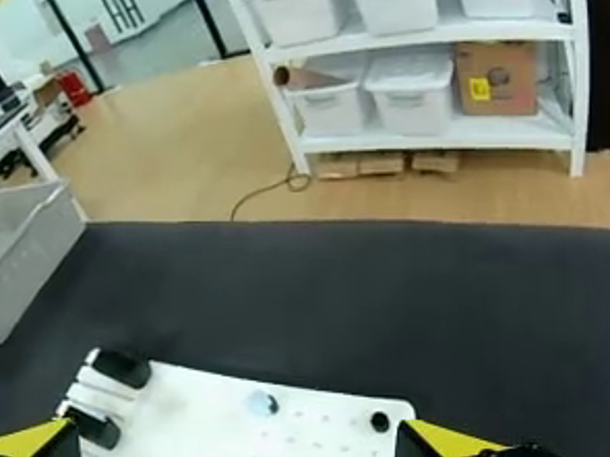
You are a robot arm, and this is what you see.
- distance from point (387,267) to point (367,11) (m): 1.17
- point (528,118) z distance from camera (m): 1.50
- lens-to-point (367,11) distance (m): 1.27
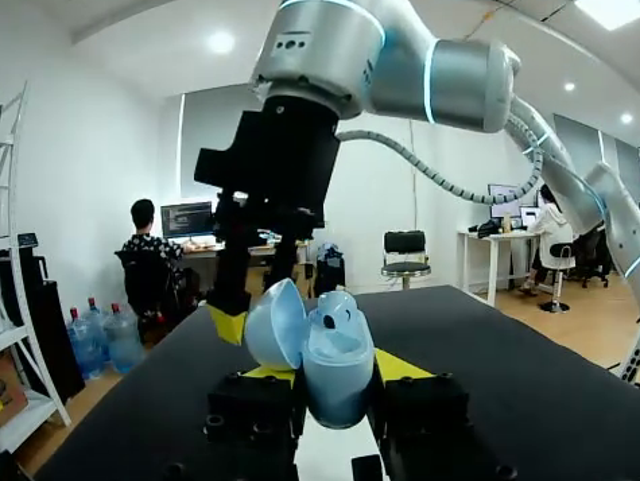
- distance from point (303,267) to point (232,43) (m): 2.04
- point (142,177) z distance from camera (m): 2.52
- lens-to-point (534,97) distance (m): 2.56
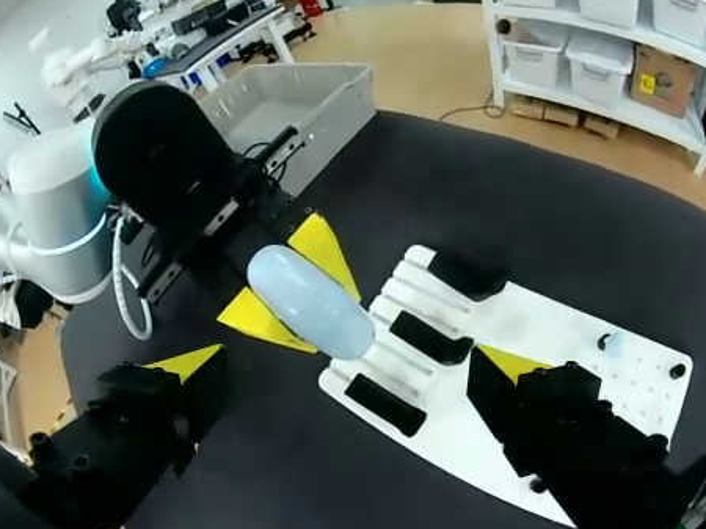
- distance from point (565,168) to point (568,347) (m): 0.21
- point (568,347) z distance from camera (m): 0.21
- lens-to-point (146,154) distance (m): 0.14
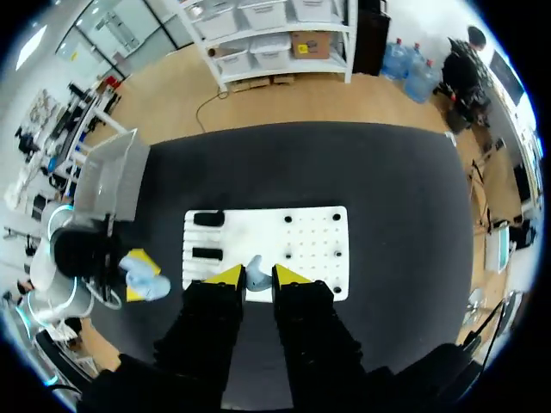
- distance from point (331,88) to point (196,245) (m): 1.57
- point (331,88) z distance from camera (m): 1.26
- lens-to-point (377,95) distance (m): 1.16
